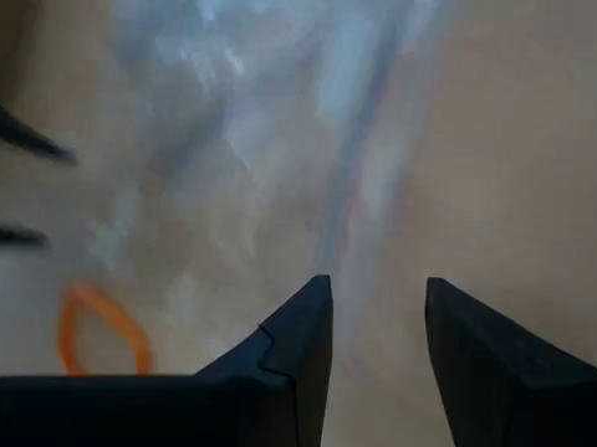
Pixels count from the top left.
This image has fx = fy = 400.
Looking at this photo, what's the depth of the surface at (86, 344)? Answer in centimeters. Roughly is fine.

Approx. 22 cm

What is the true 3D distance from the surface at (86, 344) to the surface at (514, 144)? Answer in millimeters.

Approx. 221 mm

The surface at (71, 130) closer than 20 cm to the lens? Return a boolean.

False

